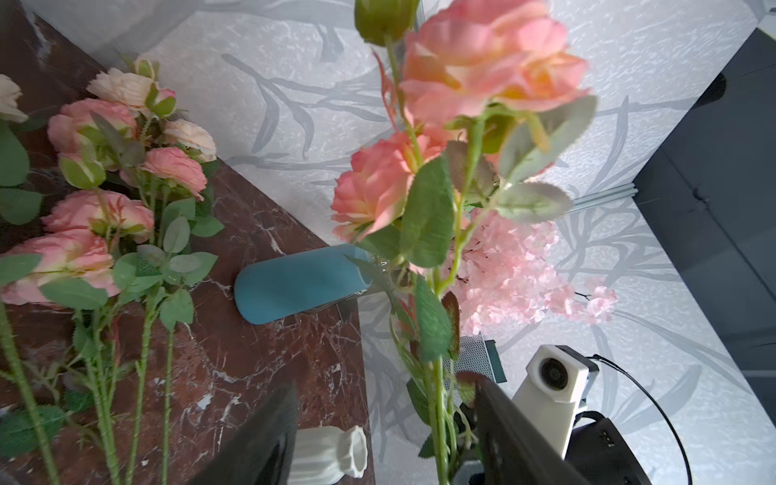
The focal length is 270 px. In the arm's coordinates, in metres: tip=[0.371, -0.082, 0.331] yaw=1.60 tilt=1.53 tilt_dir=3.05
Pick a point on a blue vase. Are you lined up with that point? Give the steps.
Blue vase: pixel (294, 285)
Where the gripper would land, going straight down: left of the picture
Gap right in the picture ≈ 0.131 m
Gap up in the picture ≈ 0.261 m
Picture right, in the arm's axes = (cos(yaw), sin(yaw)) = (cos(1.60), sin(1.60)) = (-0.029, 1.000)
Picture up, in the arm's axes = (-sin(yaw), cos(yaw)) = (-1.000, -0.029)
Move = gap right · picture right + gap up · picture up = 0.131 · (-0.029, 1.000) + 0.261 · (-1.000, -0.029) = (-0.265, 0.123) m
Goal = tip + move = (0.371, -0.082) + (-0.265, 0.123) = (0.106, 0.041) m
Length of the move = √((-0.265)² + 0.123²) = 0.292 m
Lined up (within 0.02 m)? 0.292 ≥ 0.02, so no
